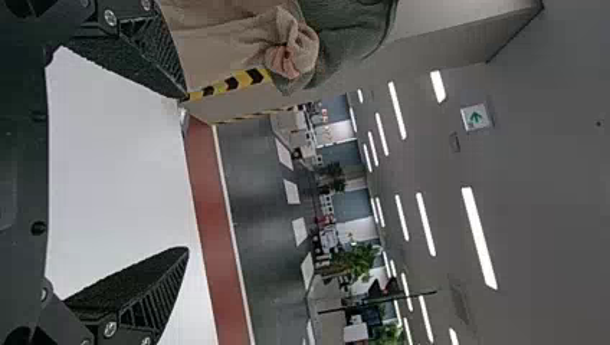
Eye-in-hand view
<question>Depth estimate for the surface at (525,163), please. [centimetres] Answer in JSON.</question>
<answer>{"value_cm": 262.2}</answer>
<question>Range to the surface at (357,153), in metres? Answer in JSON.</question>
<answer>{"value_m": 9.614}</answer>
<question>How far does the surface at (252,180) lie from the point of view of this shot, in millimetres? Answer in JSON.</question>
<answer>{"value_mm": 4285}</answer>
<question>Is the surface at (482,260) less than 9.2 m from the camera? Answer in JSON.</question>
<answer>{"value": true}</answer>
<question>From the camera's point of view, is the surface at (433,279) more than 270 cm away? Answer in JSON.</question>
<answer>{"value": true}</answer>
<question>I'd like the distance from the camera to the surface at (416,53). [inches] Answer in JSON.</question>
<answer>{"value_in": 95.2}</answer>
